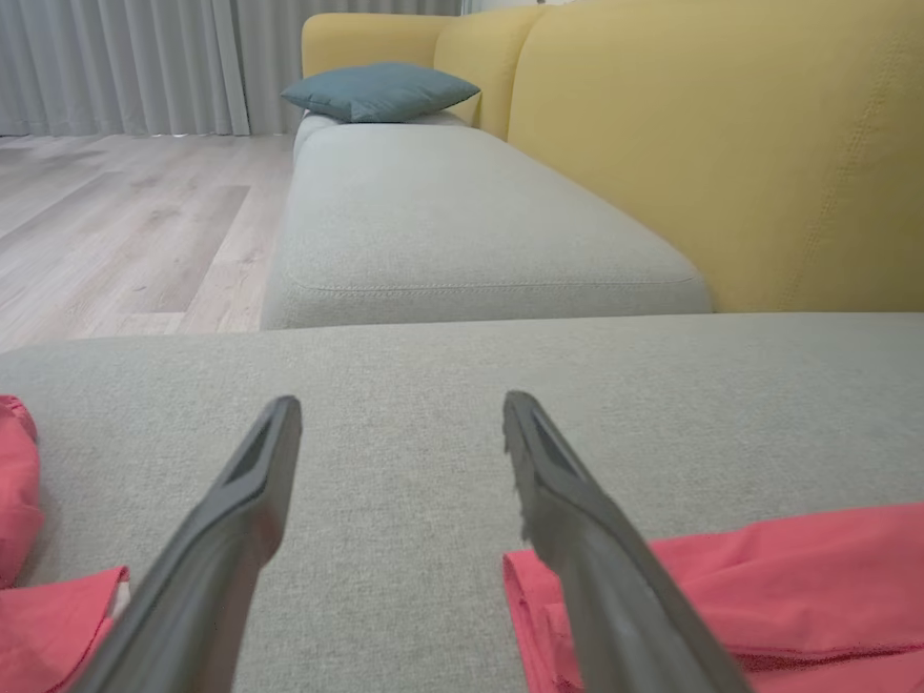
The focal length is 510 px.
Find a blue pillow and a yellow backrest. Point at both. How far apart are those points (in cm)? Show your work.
Blue pillow: at (392, 92), depth ~ 154.4 cm
Yellow backrest: at (817, 118), depth ~ 53.6 cm
Gap in the image plane ~ 73.5 cm
Depth gap = 154.4 - 53.6 = 100.8 cm
Total distance = sqrt(gap in the image plane**2 + depth gap**2) = sqrt(73.5**2 + 100.8**2) = 124.8 cm
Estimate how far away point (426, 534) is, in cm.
23.5
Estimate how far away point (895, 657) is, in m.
0.17
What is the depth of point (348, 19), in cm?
252.6
